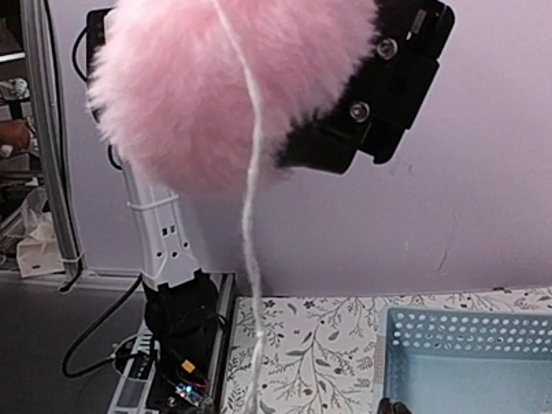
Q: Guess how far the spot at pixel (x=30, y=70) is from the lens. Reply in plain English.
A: It's about 641 mm away.
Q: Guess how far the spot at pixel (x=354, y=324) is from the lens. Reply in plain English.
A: It's about 694 mm away.
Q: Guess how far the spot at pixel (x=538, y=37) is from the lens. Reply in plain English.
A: It's about 620 mm away.
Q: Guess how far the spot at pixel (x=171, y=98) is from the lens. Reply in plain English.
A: It's about 70 mm away.
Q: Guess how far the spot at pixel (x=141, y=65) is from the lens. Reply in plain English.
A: It's about 67 mm away.
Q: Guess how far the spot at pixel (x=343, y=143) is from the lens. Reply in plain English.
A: It's about 148 mm away.
